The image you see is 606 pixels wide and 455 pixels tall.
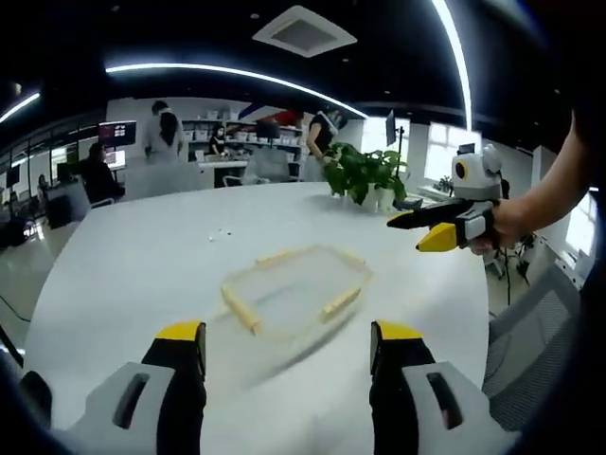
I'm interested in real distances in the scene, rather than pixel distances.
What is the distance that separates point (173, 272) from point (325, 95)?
17.870 ft

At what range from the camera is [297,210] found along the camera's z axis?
0.72 metres

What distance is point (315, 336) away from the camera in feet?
0.74

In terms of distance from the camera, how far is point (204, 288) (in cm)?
28.6

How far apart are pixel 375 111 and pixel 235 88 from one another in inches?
159.66

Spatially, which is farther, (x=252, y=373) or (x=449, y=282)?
(x=449, y=282)

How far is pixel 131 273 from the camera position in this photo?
275mm

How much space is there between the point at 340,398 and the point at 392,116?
2373mm

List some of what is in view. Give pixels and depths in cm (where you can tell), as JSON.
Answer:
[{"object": "white table", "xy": [123, 275]}, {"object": "container", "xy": [295, 295], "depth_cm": 29.9}]

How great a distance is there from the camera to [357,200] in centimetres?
78.2

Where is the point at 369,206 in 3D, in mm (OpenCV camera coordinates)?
(307, -98, 796)

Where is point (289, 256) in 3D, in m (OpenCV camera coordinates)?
(-0.010, 0.037, 0.279)

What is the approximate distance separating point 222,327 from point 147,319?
112 millimetres

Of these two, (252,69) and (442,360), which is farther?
(252,69)

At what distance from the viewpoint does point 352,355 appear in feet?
0.64

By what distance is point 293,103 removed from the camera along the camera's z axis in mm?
5544

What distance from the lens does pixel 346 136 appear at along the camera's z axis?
19.398 ft
